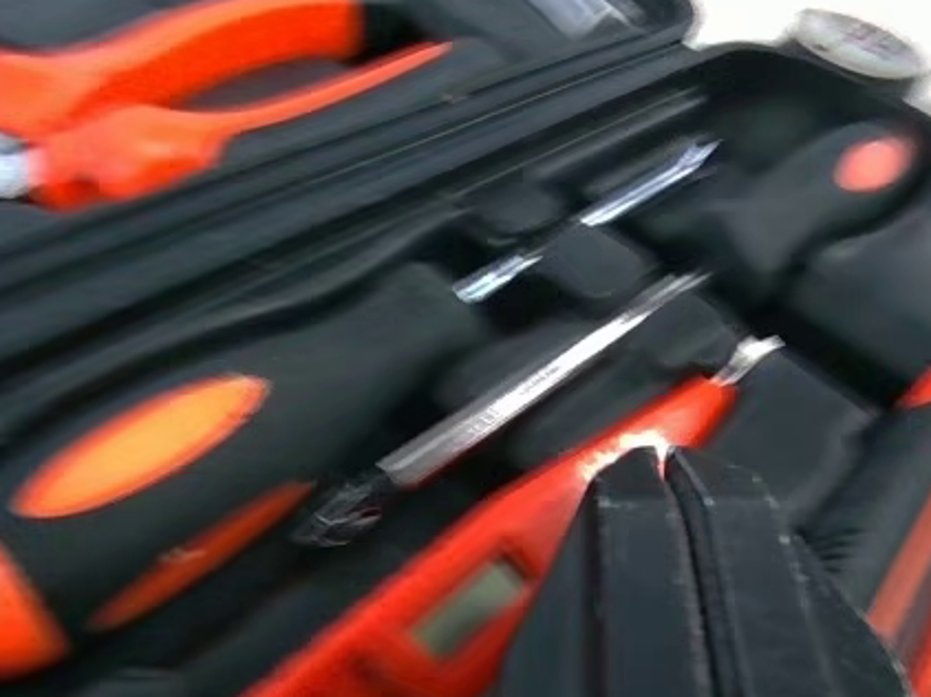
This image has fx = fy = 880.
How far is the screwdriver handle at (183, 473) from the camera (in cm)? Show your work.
Physical size: about 2.5 cm
Edge pixels: (135, 389), (230, 556)
Apparent size = sqrt((230 - 135)^2 + (556 - 389)^2) = 192 px
Distance = focal length * physical size / apparent size = 880 * 2.5 / 192 = 11.5 cm
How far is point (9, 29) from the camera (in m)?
0.154
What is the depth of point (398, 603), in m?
0.106
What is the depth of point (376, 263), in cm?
14.5
